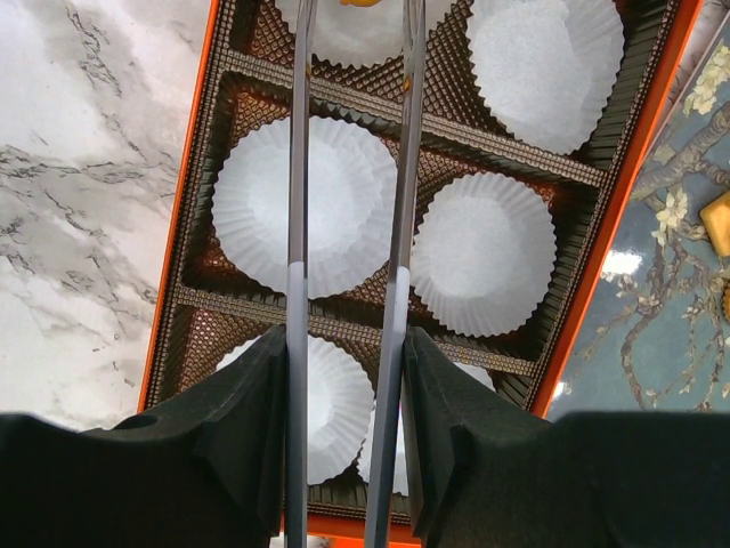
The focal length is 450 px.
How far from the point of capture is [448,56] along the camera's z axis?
8.94 inches

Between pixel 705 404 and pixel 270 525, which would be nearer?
pixel 270 525

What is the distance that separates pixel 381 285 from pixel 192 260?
101 millimetres

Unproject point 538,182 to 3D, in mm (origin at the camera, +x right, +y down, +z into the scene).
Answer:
(92, -53, 242)

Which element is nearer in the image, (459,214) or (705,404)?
(459,214)

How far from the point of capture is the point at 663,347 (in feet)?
0.976

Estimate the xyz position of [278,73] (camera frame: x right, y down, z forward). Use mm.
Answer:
(-38, -87, 188)

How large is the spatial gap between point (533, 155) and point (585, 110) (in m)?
0.051

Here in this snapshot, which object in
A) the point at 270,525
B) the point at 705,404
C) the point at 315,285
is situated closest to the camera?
the point at 270,525

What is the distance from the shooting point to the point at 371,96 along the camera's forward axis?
198 mm

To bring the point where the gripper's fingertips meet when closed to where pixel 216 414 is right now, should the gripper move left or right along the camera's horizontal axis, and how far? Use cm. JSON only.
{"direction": "left", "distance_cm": 1.9}

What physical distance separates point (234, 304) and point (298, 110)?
0.102 metres

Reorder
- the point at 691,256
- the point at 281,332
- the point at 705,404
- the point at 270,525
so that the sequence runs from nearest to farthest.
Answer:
1. the point at 270,525
2. the point at 281,332
3. the point at 691,256
4. the point at 705,404

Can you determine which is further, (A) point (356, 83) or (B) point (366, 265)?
(B) point (366, 265)

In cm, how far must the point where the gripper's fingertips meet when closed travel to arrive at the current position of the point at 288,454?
4.3

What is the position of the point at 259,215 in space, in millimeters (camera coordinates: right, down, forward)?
(-58, -34, 236)

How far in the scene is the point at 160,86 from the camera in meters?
0.222

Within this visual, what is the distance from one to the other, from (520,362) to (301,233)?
15.4 cm

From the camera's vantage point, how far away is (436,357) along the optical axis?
0.364 feet

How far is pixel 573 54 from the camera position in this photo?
233 millimetres

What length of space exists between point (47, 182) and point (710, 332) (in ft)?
1.347

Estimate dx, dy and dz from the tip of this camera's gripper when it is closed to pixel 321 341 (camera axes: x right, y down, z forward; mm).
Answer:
(-20, 15, 97)

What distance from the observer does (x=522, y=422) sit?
7.0 centimetres

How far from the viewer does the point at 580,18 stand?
8.94 inches

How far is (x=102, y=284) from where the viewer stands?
24.0cm

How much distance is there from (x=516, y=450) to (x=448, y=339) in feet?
0.636

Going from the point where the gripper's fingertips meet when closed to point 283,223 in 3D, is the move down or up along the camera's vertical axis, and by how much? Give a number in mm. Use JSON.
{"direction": "up", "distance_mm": 49}
